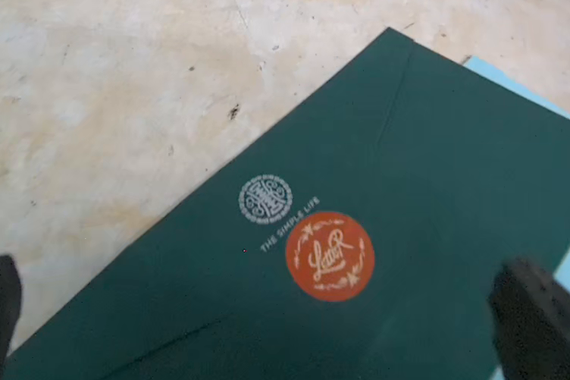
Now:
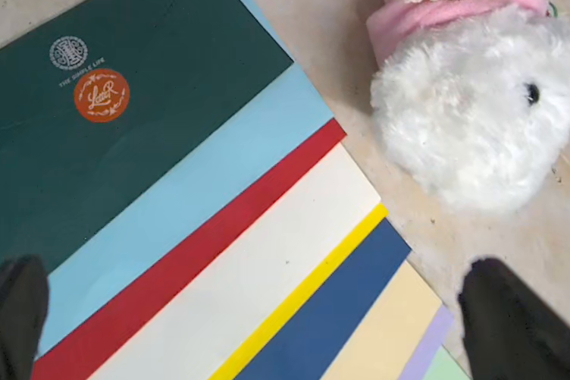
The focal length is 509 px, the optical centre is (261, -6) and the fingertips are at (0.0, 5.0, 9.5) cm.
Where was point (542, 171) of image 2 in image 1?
out of view
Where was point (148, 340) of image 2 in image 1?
out of view
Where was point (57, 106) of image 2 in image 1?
[266, 283]
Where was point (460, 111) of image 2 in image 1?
out of view
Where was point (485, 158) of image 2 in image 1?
out of view
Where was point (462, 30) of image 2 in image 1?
out of view
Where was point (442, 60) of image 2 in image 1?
out of view
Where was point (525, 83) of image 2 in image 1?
out of view
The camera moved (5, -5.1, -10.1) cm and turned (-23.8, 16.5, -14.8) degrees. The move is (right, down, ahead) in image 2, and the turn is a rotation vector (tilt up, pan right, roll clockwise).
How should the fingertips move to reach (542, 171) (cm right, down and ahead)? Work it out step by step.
Same point in image 1: out of view, so can't triangulate
Depth ≈ 27.3 cm
Right of the camera ≈ 15.1 cm
Down from the camera ≈ 9.0 cm
Offset = (right, down, depth) - fingertips = (15.1, 9.0, 27.3) - (0.0, 5.0, 9.5) = (15.1, 4.0, 17.8) cm
Between the fingers? no
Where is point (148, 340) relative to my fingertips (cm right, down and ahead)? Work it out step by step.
Same point in image 1: out of view, so can't triangulate
Depth ≈ 25.8 cm
Right of the camera ≈ -5.7 cm
Down from the camera ≈ 16.4 cm
Offset = (right, down, depth) - fingertips = (-5.7, 16.4, 25.8) - (0.0, 5.0, 9.5) = (-5.7, 11.4, 16.3) cm
Between the fingers? no
